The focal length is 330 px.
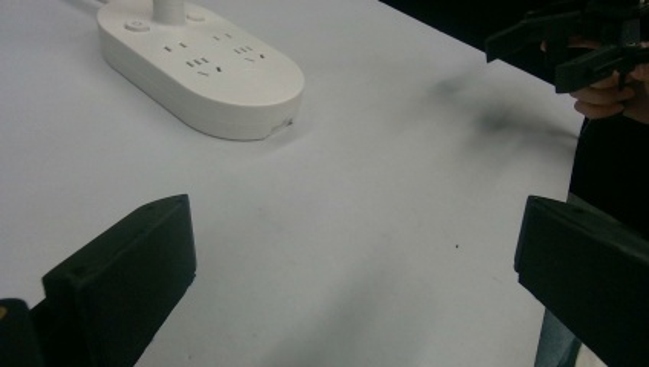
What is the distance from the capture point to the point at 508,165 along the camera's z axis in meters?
0.308

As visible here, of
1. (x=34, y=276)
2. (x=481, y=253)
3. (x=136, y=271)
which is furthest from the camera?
(x=481, y=253)

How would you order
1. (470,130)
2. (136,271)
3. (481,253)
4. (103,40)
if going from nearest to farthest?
(136,271), (481,253), (103,40), (470,130)

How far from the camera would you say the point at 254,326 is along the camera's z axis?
0.151 metres

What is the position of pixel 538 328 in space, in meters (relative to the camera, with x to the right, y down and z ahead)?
(0.122, 0.083, 0.189)

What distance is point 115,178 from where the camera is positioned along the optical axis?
186 mm

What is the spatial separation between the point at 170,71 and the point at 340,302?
0.182 m

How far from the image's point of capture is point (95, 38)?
0.276 meters

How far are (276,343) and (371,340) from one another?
4.6cm

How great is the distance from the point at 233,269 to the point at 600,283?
145mm

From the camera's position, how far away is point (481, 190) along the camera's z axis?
0.886 ft

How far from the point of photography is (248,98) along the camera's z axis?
0.721 ft

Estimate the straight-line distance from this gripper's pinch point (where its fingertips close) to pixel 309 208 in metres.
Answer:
0.097

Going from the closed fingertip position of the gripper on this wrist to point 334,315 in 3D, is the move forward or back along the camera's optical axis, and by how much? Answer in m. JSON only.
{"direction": "forward", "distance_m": 0.051}

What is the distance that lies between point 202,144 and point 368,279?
0.138 meters

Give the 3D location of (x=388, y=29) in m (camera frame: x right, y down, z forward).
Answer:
(0.093, -0.225, 0.484)

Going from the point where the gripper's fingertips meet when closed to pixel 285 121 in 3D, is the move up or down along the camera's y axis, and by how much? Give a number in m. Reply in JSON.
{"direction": "up", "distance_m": 0.054}

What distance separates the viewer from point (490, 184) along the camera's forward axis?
279mm

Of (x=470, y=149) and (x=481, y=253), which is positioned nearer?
(x=481, y=253)

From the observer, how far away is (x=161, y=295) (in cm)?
7.2

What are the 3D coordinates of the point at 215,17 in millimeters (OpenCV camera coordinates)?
(-97, -147, 292)

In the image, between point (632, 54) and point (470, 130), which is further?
point (470, 130)

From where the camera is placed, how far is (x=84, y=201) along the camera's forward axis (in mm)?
172

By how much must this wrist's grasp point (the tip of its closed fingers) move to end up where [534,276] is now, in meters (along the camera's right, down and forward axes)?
(0.042, 0.015, -0.033)

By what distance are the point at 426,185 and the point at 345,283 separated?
115mm

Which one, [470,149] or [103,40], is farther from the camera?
[470,149]

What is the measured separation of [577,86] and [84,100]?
1.156 ft
